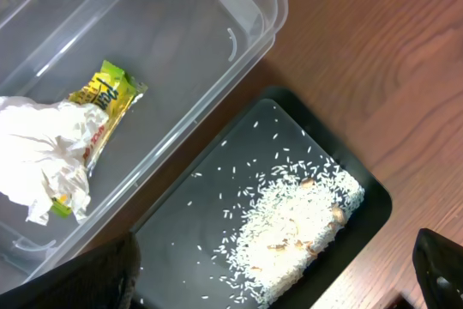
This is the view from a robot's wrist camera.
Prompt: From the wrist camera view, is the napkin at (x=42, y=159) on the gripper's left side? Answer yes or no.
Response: yes

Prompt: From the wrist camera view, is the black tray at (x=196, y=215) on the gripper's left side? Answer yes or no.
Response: yes

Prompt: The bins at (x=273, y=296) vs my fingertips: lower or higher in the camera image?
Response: lower

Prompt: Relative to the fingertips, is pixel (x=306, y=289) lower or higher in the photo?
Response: lower

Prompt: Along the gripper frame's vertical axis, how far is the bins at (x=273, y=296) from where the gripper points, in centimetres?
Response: down by 20.8

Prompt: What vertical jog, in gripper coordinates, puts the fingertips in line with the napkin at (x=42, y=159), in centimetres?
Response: down by 2.2

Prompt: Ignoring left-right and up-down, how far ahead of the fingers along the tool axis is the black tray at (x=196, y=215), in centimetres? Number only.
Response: 16.2

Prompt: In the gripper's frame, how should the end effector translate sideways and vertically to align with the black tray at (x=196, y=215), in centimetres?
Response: left by 7.8, then down by 10.6

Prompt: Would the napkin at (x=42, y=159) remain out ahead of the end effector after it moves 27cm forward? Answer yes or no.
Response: no

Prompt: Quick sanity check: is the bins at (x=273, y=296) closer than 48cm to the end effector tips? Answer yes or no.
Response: yes

